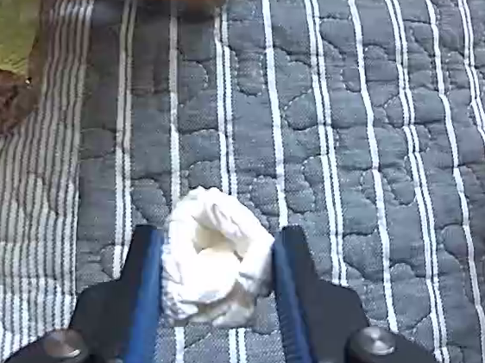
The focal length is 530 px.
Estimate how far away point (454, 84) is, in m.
0.24
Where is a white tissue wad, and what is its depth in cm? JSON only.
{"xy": [218, 247], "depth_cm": 12.6}
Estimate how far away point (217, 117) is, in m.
0.22
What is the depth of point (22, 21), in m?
0.21
